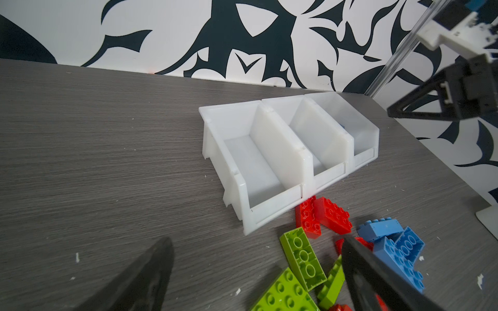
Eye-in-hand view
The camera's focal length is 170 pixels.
Once the photo is flipped left to right, which side of the frame holds the long red lego at pixel [332, 217], left or right? Left
A puck slides from the blue lego brick at pixel [376, 228] horizontally toward the left border of the image. Will it go over the image's central vertical line? Yes
Hit the blue lego brick at pixel [376, 228] sideways toward the farthest side edge of the frame. Which way is that, left or right? Left
